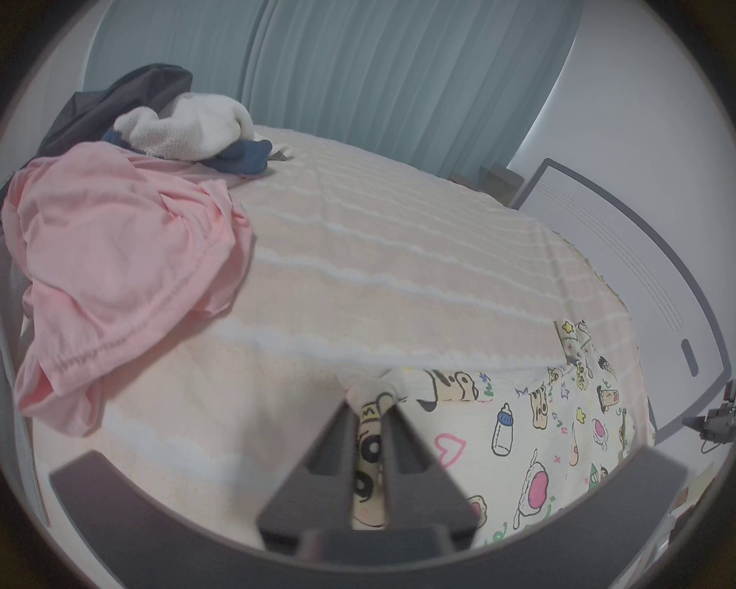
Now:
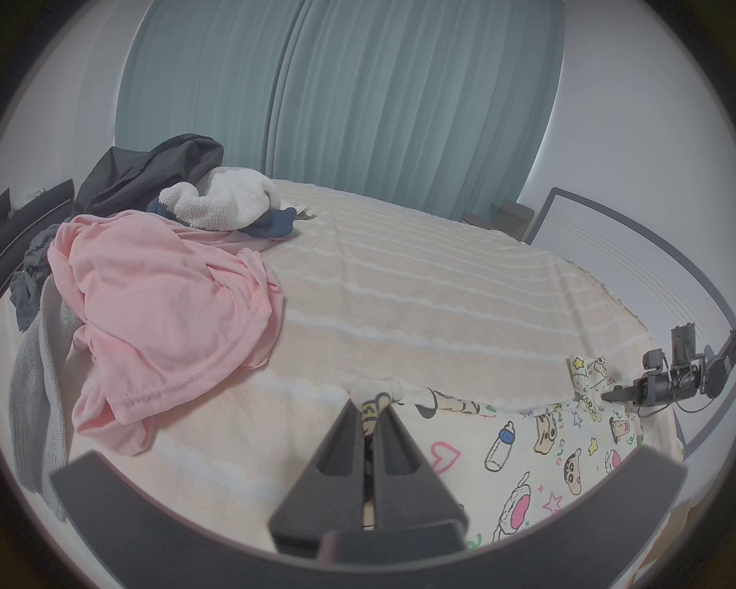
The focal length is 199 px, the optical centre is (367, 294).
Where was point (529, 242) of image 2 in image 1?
[517, 207]
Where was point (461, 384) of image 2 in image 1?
[457, 336]
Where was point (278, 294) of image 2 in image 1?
[245, 228]
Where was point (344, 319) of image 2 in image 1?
[324, 259]
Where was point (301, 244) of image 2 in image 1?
[276, 181]
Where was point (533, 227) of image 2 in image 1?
[522, 194]
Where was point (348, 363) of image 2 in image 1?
[330, 308]
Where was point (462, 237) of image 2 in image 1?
[450, 193]
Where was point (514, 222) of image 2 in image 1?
[502, 188]
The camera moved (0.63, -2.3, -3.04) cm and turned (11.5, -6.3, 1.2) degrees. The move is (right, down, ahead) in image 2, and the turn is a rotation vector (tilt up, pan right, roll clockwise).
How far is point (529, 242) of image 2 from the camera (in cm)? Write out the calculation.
Same point in image 1: (517, 207)
Lens distortion: too large to triangulate
Depth by eye ≈ 105.5 cm
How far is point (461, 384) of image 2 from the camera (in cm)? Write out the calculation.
Same point in image 1: (457, 336)
Lens distortion: too large to triangulate
Depth by eye ≈ 18.1 cm
